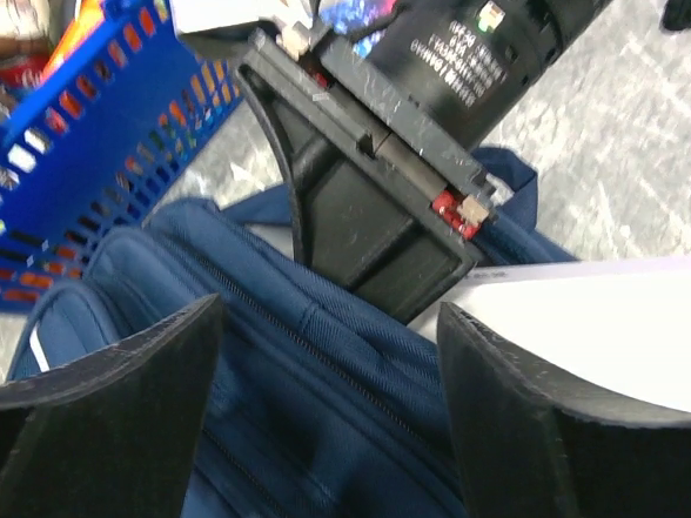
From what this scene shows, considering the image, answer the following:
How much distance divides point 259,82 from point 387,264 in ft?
0.246

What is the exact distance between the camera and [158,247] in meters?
0.173

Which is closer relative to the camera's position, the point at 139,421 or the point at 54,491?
the point at 54,491

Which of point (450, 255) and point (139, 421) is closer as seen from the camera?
point (139, 421)

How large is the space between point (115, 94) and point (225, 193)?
6.08 inches

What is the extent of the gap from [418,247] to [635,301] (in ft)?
0.249

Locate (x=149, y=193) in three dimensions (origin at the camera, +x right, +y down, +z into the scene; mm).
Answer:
(-191, -64, 448)

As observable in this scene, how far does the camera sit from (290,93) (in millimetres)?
146

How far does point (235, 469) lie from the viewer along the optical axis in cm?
14.2

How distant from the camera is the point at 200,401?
0.414 ft

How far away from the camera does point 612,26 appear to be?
1.647 feet

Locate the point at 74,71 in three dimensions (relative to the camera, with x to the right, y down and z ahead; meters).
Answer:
(-0.174, -0.121, 0.292)

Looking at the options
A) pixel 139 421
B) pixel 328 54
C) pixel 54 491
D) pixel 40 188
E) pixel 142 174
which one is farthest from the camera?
pixel 142 174

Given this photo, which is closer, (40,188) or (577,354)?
(577,354)

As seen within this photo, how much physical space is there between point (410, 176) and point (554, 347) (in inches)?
3.03

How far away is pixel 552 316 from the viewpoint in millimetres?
161

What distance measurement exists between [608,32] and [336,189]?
0.504 meters

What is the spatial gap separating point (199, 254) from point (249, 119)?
368 mm

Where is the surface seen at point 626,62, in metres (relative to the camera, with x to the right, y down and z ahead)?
(0.303, -0.212, 0.486)

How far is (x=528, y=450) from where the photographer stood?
0.241 feet

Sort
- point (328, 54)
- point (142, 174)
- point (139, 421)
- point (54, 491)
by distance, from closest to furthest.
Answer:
point (54, 491) → point (139, 421) → point (328, 54) → point (142, 174)

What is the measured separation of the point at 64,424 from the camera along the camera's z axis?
6.7 centimetres

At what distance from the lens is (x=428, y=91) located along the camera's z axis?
15.6 centimetres
